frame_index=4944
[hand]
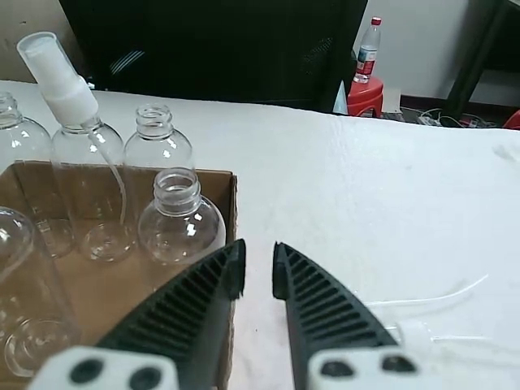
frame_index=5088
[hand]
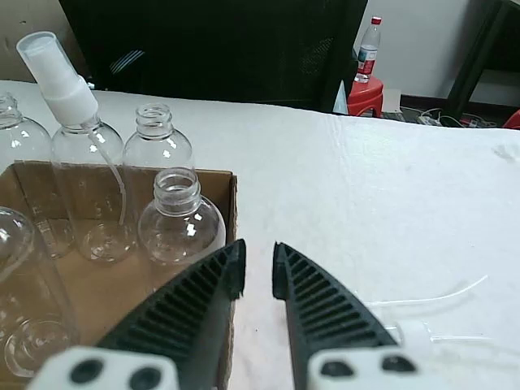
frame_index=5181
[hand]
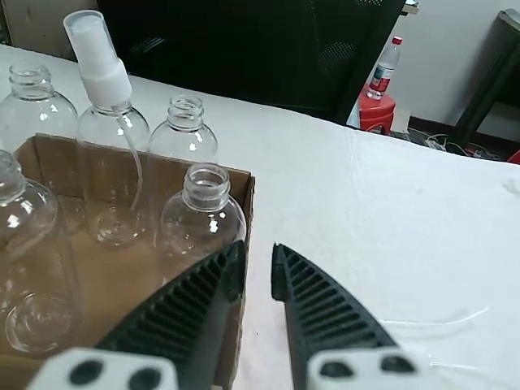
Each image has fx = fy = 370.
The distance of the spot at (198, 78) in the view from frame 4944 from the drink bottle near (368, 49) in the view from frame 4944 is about 86.8 centimetres.
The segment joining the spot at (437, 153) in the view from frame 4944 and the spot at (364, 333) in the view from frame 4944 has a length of 36.8 centimetres.
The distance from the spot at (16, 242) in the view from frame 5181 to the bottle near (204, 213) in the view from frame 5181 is 7.2 centimetres.
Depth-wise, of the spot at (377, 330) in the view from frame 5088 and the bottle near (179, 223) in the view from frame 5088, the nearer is the spot at (377, 330) in the view from frame 5088.
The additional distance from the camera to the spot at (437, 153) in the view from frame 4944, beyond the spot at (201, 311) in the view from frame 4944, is 31.2 centimetres.
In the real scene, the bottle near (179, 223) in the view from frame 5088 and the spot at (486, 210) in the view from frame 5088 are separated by 30.2 centimetres, point to point.
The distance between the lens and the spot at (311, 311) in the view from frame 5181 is 9.9 centimetres.
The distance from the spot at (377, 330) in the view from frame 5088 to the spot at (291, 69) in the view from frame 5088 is 55.4 centimetres.
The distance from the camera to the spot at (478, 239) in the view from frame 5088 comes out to 30.7 centimetres.
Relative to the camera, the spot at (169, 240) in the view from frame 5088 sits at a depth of 15.6 centimetres.
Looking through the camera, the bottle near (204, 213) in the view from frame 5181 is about 15.1 centimetres away.
